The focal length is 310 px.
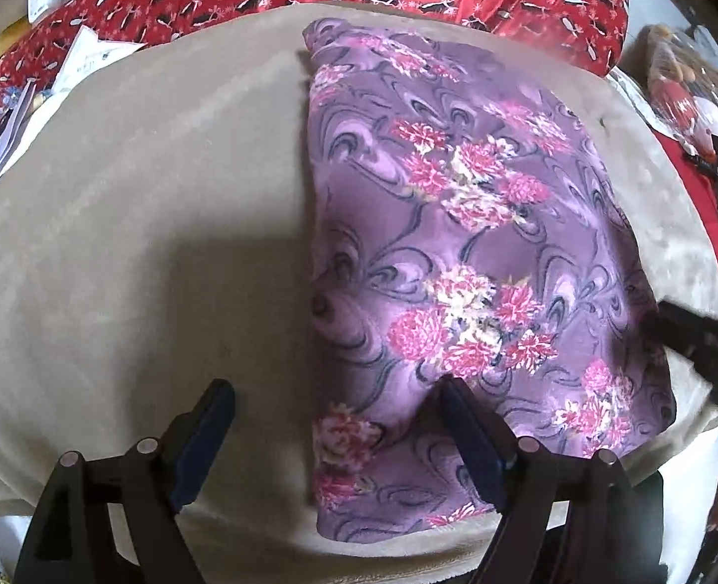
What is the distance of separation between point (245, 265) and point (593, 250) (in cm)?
19.2

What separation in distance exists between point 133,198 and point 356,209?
0.154 meters

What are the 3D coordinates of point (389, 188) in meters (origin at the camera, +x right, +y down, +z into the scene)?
(0.014, -0.045, 0.129)

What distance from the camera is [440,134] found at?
147mm

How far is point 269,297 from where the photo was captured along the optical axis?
143mm

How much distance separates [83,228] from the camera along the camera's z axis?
5.79 inches

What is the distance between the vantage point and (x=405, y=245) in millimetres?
121

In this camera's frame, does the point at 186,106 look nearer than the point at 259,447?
No

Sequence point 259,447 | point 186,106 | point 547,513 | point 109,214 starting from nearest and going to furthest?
point 547,513 → point 259,447 → point 109,214 → point 186,106

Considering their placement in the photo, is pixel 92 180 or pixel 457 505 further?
pixel 92 180

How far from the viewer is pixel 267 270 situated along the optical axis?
0.147 meters

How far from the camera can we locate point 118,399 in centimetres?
12.2

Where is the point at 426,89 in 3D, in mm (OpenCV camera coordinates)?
(45, -127, 160)

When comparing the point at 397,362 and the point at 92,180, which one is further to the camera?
the point at 92,180

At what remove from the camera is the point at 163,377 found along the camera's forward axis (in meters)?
0.128

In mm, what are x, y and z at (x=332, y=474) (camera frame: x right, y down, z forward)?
(-9, 69, 101)

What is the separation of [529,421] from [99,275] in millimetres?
249

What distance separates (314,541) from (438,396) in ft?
0.295

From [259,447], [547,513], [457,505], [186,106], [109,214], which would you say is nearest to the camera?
[547,513]

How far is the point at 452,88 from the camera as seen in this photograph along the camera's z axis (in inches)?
6.62

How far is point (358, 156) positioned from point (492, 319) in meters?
0.093

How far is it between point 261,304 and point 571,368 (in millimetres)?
157

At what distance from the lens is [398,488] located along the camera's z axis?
0.100 meters
